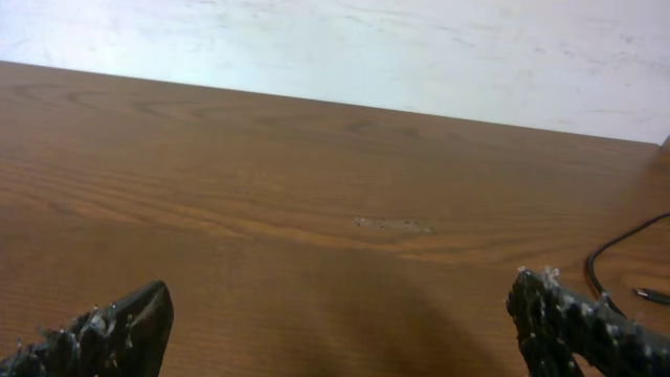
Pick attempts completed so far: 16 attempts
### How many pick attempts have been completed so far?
16 attempts

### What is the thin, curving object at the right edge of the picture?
A black cable

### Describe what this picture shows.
Two dark, rough-looking gripper fingers reach over a brown wood-grain surface with a black cable on the right and a white surface behind it.

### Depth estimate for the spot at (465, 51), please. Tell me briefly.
539 mm, roughly.

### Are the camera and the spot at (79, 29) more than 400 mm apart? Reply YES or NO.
YES

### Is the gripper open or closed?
The gripper is open, with its two fingers spread wide apart.

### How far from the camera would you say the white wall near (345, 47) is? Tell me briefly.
550 mm or so.

